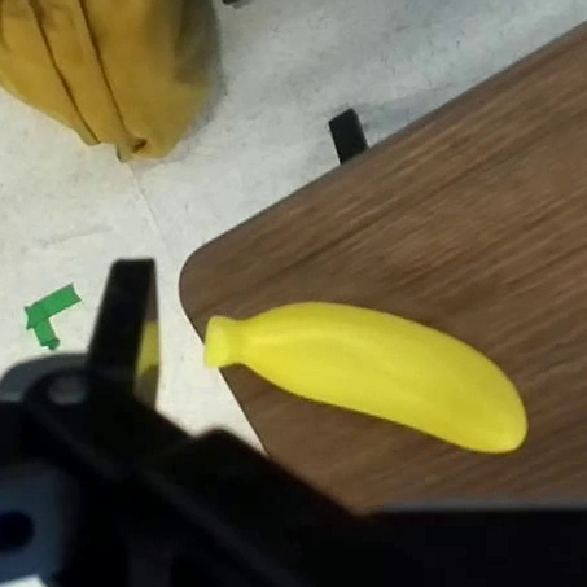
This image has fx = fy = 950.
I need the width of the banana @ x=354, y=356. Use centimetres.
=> about 3 centimetres
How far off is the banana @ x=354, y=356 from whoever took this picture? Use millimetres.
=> about 288 millimetres
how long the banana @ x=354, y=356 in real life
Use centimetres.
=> about 10 centimetres
